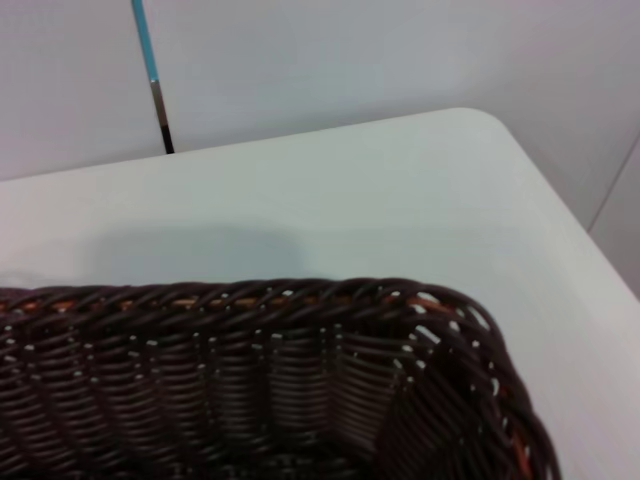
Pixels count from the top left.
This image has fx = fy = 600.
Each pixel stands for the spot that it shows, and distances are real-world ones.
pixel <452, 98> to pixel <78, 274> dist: 14.2 in.
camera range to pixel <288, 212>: 18.5 in.
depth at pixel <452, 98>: 22.5 in.
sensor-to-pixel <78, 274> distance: 17.2 in.
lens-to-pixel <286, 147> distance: 20.5 in.
